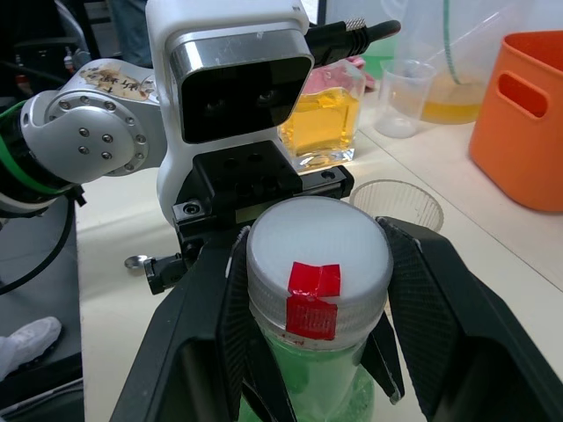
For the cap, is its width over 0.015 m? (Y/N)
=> Y
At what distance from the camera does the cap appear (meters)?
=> About 0.081 m.
